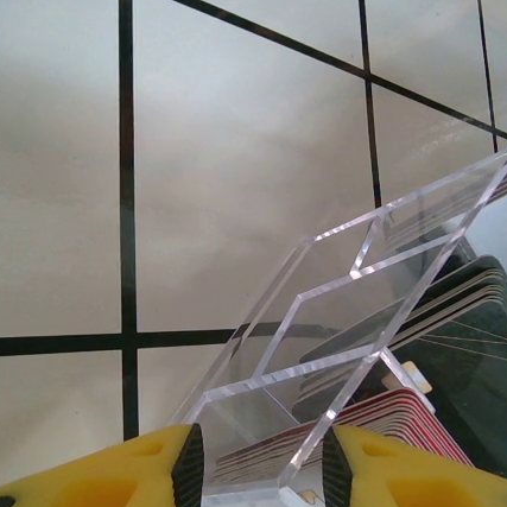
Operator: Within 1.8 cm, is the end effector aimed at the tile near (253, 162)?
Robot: no
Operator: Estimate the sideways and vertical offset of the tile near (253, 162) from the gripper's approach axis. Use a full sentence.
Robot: The in-plane displacement from the gripper axis to the tile near (253, 162) amounts to 0.3 cm left and 3.9 cm up.
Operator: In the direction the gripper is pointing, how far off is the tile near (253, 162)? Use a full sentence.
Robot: The approach-axis offset between the TCP and the tile near (253, 162) is 7.9 cm.
